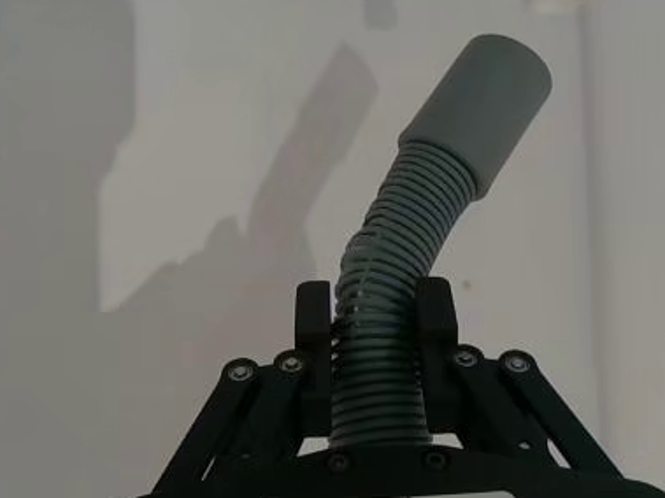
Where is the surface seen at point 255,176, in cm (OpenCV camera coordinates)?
(-2.5, -2.4, 22.9)

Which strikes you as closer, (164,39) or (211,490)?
(211,490)

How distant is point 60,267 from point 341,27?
134 mm

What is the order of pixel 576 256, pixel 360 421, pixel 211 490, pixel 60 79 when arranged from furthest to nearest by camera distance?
1. pixel 576 256
2. pixel 60 79
3. pixel 360 421
4. pixel 211 490

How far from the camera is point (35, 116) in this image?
0.189m

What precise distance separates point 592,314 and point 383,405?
0.225 metres

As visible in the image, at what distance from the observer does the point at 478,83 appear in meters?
0.175

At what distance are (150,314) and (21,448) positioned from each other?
4.8 centimetres

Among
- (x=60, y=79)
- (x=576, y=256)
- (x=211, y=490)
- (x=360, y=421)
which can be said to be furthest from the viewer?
(x=576, y=256)

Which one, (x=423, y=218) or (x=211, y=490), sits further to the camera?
(x=423, y=218)

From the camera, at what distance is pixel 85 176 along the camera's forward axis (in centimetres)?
19.6

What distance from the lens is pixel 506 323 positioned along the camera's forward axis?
0.301m

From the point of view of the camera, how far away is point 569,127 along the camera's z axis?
1.135ft

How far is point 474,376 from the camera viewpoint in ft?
0.478

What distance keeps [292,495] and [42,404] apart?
4.10 inches

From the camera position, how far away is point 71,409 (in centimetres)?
19.2

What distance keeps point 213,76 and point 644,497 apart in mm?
172

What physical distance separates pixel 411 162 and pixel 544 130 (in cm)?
18.2

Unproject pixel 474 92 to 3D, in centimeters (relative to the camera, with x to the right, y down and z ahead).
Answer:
(3.6, -4.0, 17.4)

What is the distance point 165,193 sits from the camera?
21.0 cm

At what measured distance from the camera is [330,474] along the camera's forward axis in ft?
0.379

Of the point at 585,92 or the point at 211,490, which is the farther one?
the point at 585,92

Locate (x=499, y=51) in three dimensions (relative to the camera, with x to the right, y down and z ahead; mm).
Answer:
(43, -52, 177)
